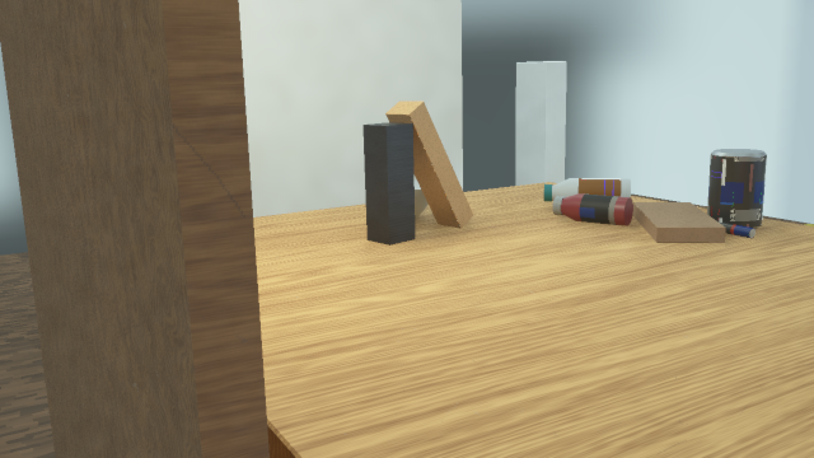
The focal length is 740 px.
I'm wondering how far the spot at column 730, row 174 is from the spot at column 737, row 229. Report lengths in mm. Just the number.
80
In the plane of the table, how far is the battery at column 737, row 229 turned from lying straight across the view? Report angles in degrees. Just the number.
60
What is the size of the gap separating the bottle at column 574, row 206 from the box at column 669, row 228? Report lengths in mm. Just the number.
10
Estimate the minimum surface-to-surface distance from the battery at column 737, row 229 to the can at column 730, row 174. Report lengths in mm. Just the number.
8
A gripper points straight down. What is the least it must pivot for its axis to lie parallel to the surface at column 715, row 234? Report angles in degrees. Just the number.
1
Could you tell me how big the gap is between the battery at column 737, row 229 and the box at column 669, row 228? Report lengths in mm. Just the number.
8
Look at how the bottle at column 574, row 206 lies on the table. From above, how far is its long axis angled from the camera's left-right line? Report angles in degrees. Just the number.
34
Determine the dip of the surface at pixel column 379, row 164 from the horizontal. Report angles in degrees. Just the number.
90
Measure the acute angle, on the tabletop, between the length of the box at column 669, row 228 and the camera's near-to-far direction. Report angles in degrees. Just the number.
8
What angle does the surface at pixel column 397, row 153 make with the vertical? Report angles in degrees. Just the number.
0
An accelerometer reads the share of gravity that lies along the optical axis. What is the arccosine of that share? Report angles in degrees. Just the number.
78
